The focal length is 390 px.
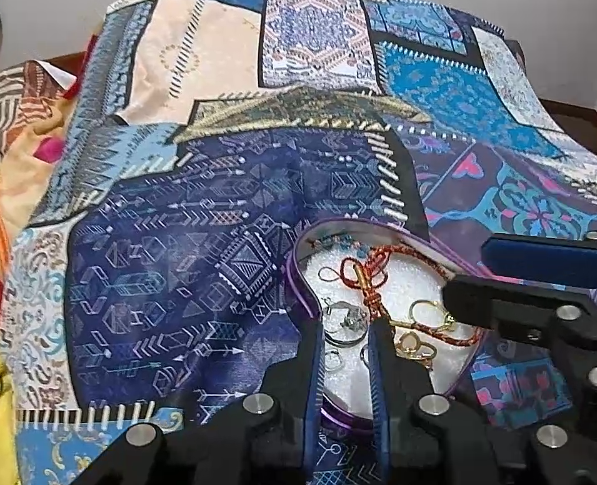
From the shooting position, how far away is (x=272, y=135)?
241 mm

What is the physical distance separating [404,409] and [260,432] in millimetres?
31

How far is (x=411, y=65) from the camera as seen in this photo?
20.65 inches

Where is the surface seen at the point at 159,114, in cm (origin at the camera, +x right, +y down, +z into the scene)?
(-14.3, -12.7, 35.7)

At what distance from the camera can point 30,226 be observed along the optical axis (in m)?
0.24

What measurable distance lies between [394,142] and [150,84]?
0.28 m

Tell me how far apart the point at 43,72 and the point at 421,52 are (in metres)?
0.75

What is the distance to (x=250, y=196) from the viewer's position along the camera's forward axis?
8.27 inches

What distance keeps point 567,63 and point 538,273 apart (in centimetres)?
200.8

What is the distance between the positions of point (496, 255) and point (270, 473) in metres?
0.12

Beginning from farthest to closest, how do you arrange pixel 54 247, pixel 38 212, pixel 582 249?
pixel 38 212
pixel 54 247
pixel 582 249

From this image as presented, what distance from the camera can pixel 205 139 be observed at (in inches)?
9.76

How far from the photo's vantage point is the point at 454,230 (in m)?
0.22

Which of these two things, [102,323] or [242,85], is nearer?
[102,323]

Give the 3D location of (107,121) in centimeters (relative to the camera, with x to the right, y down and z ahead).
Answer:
(-17.8, -10.7, 30.9)

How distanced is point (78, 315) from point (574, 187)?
38.1 cm

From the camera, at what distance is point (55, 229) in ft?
0.68

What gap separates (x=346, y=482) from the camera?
13.2 centimetres

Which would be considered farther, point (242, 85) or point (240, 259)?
point (242, 85)

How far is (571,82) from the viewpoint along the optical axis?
1512 mm

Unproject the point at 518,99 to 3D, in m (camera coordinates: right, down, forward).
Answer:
(0.374, -0.250, 0.553)

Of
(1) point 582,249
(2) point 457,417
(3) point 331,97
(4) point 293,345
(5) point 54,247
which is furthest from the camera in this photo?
(3) point 331,97

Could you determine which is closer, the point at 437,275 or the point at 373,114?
the point at 437,275
